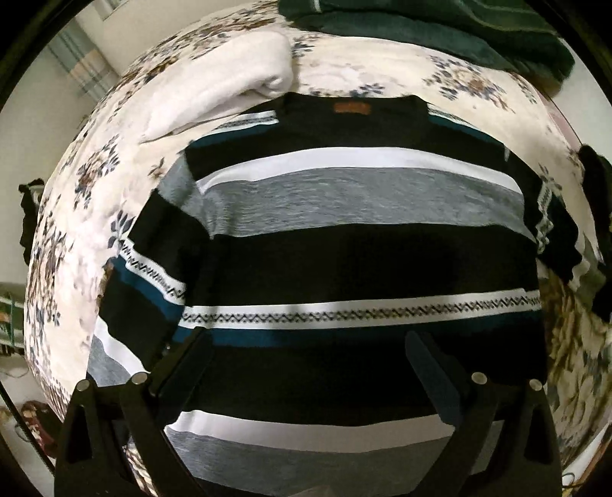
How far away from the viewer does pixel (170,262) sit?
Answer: Approximately 0.223 m
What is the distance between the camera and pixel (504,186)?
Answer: Approximately 0.208 m
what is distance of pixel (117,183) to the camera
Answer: Approximately 0.302 m
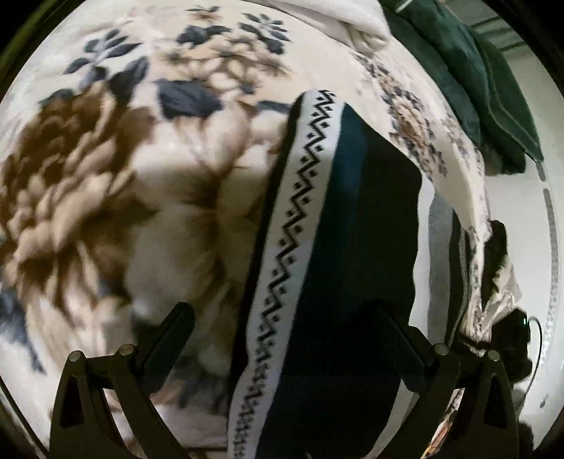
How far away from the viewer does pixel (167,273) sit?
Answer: Approximately 0.104 m
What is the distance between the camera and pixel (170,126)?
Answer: Approximately 0.106 m
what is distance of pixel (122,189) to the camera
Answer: Approximately 0.093 m
